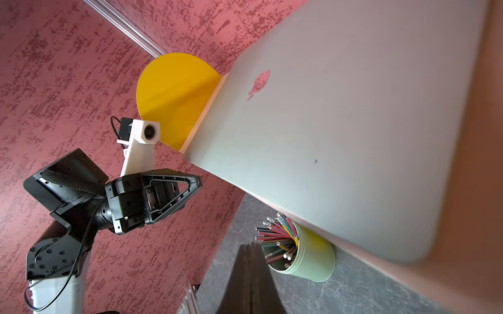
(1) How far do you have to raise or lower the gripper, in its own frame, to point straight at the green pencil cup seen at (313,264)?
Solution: down by 0.288m
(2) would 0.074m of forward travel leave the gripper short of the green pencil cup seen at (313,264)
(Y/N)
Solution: Y
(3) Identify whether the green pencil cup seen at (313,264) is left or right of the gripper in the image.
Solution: right
